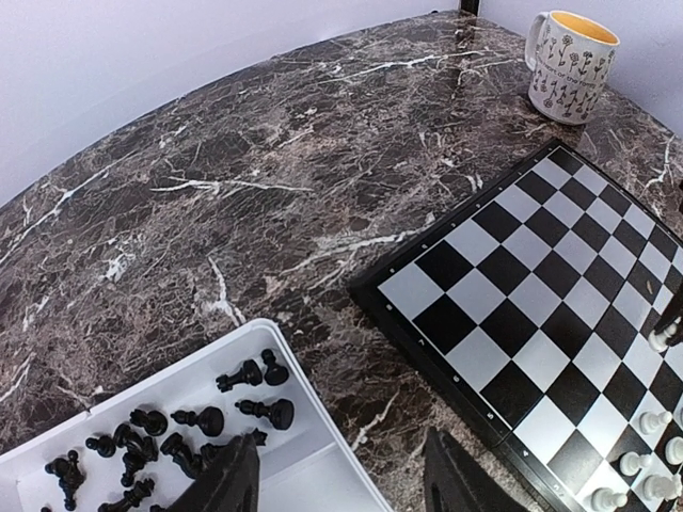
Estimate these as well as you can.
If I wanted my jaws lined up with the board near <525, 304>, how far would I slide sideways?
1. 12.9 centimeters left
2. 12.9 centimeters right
2. 12.9 centimeters right

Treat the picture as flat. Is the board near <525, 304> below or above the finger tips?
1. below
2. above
2. above

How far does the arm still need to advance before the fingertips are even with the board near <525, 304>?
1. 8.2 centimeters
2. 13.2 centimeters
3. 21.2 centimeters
2. 13.2 centimeters

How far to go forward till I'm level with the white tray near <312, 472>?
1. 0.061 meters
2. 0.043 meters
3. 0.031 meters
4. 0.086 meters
1. 0.061 meters

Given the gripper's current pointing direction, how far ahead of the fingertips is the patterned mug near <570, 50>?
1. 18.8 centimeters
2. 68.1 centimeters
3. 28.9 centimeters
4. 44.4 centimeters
3. 28.9 centimeters

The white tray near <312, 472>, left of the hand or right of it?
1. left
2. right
1. left

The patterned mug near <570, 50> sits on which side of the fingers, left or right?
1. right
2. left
1. right

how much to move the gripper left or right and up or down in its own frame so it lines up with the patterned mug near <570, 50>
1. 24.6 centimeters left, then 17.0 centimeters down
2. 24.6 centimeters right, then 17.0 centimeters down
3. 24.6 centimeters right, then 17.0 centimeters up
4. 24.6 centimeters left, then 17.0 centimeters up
3. 24.6 centimeters right, then 17.0 centimeters up

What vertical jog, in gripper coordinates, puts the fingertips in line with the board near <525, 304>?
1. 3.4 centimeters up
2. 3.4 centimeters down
2. 3.4 centimeters down

